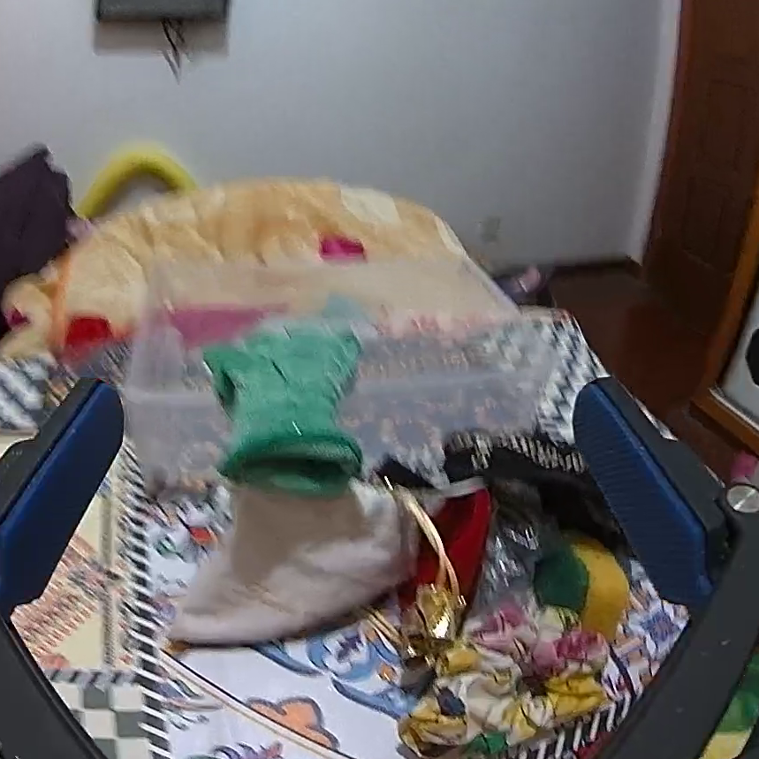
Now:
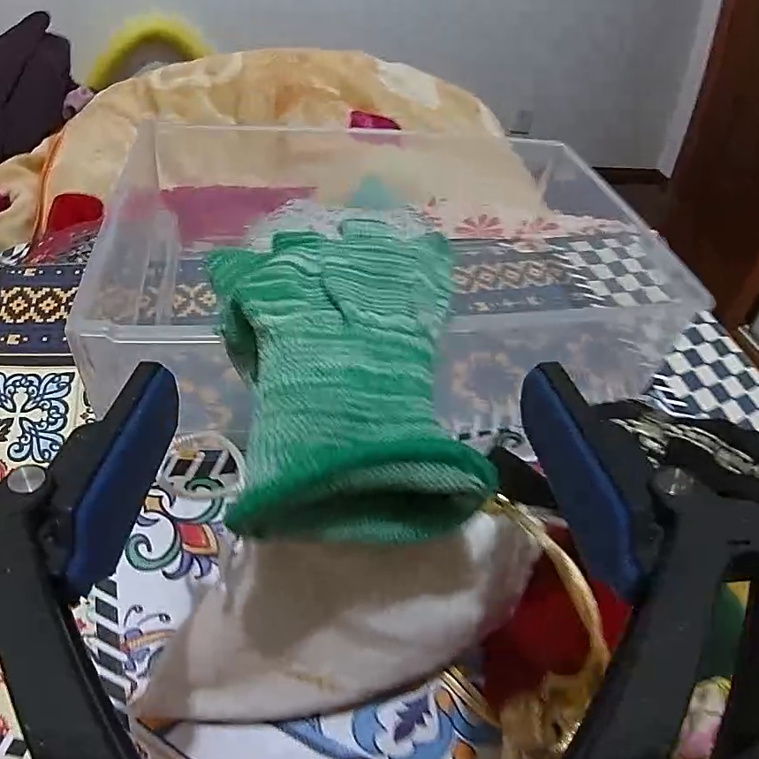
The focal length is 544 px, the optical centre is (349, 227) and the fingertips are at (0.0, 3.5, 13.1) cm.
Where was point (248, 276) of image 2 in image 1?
[229, 357]
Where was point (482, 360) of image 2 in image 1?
[405, 421]
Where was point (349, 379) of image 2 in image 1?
[284, 407]
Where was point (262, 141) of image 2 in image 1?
[245, 269]
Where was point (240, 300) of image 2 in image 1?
[226, 370]
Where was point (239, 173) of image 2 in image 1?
[225, 295]
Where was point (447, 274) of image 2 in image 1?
[355, 352]
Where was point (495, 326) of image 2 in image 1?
[416, 395]
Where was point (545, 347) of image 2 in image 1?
[456, 410]
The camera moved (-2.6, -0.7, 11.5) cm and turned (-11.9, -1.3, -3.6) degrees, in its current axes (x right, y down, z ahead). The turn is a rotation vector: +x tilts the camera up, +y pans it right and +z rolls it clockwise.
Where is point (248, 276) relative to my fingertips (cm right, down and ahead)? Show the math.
In image 1: (229, 357)
Lens distortion: too large to triangulate
Depth ≈ 14.4 cm
Right of the camera = (x - centre x) · depth / focal length = (248 - 349) · 14.4 / 544 = -2.7 cm
Down from the camera = (y - centre y) · depth / focal length = (276 - 227) · 14.4 / 544 = 1.3 cm
From the fingertips = (right, down, depth) - fingertips = (-2.7, 1.3, 14.4) - (0.0, 3.5, 13.1) = (-2.7, -2.2, 1.3) cm
Between the fingers? no
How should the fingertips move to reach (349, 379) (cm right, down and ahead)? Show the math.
In image 1: (284, 407)
Lens distortion: too large to triangulate
Depth ≈ 11.8 cm
Right of the camera = (x - centre x) · depth / focal length = (349 - 349) · 11.8 / 544 = 0.0 cm
Down from the camera = (y - centre y) · depth / focal length = (379 - 227) · 11.8 / 544 = 3.3 cm
From the fingertips = (right, down, depth) - fingertips = (0.0, 3.3, 11.8) - (0.0, 3.5, 13.1) = (0.0, -0.2, -1.3) cm
Between the fingers? yes
